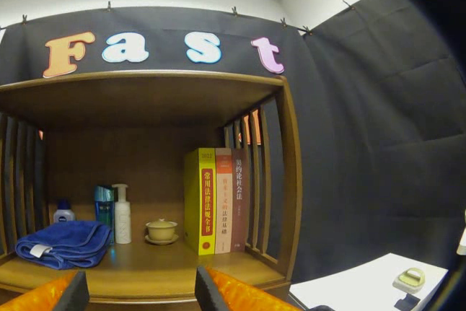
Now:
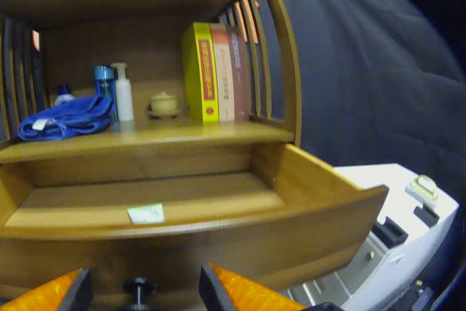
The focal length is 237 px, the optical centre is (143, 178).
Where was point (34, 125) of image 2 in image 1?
[32, 250]
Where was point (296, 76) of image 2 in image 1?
[298, 221]
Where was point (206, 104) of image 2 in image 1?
[203, 239]
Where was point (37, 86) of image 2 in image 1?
[37, 195]
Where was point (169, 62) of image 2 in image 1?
[170, 180]
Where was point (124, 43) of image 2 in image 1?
[127, 156]
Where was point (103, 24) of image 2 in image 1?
[108, 134]
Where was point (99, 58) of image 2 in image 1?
[101, 171]
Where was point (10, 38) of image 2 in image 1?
[12, 142]
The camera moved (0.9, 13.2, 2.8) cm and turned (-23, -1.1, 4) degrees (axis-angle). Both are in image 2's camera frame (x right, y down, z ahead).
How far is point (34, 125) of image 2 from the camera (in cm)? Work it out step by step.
Match in image 1: (32, 250)
Lens distortion: too large to triangulate
Estimated depth: about 45.5 cm
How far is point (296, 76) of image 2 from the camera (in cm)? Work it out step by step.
Match in image 1: (298, 221)
Lens distortion: too large to triangulate
Estimated depth: about 31.1 cm
